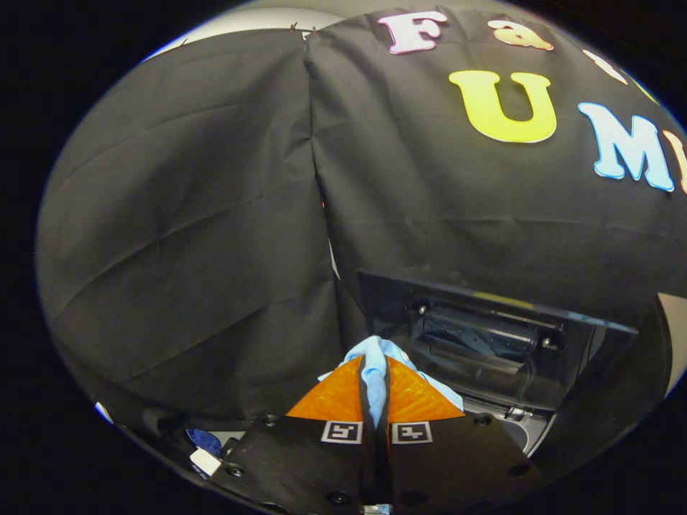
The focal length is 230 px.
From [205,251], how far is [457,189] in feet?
2.446

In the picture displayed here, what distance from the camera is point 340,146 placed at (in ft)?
2.196

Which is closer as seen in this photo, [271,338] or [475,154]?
[475,154]

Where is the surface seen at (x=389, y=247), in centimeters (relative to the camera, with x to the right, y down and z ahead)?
(15.2, -3.7, 76.5)

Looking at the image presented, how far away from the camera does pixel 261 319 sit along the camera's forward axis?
690 mm

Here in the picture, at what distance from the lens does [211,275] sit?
0.574 metres

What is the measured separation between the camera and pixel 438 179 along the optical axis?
2.087 ft

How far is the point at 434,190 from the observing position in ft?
2.153

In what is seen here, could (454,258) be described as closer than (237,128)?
No

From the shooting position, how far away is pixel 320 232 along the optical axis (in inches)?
29.36

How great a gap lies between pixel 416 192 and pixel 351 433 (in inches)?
28.40

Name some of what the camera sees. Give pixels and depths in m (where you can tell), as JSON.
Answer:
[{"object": "light blue cloth", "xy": [373, 361]}, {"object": "black cloth wall", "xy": [202, 214], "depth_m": 0.528}]

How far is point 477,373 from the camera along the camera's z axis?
25.2cm

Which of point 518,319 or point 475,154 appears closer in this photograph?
point 518,319

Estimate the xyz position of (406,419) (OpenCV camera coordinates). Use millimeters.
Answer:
(21, 72, 67)

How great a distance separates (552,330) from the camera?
0.151m

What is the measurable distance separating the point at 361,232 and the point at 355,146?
32.5 cm

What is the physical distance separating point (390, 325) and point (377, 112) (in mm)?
690
